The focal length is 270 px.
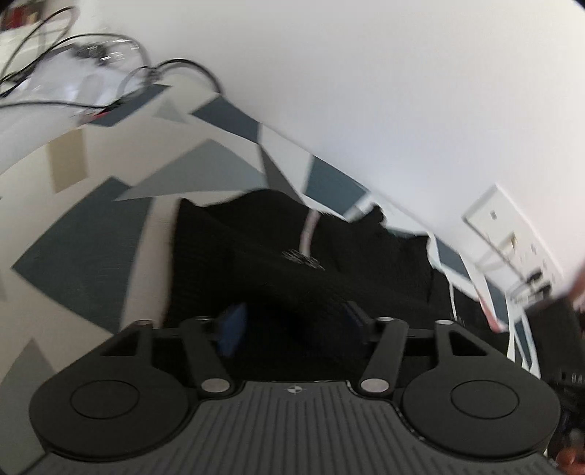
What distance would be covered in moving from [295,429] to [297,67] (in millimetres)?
421

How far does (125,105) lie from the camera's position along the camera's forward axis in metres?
0.280

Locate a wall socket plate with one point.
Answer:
[493, 219]

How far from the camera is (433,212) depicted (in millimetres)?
427

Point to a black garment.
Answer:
(277, 251)

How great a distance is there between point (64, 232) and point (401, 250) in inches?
14.66

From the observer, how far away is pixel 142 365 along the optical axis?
61mm

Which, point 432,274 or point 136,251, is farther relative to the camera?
point 432,274

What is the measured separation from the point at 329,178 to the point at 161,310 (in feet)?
0.979

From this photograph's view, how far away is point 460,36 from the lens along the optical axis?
0.245 metres

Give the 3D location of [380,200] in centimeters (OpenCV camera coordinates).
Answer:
(13.9, -6.4, 43.7)

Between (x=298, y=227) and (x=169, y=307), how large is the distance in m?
0.142

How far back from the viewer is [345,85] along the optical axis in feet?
1.153

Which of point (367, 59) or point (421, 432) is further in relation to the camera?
point (367, 59)

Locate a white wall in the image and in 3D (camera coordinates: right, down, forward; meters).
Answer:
(365,91), at (0.100, -0.216, 0.350)

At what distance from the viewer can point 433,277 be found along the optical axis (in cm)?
34.2

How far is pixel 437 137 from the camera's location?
14.04 inches

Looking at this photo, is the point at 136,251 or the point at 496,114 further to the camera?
the point at 496,114

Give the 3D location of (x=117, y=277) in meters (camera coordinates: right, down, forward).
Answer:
(-0.132, 0.028, 0.168)

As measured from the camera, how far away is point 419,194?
41.8 cm
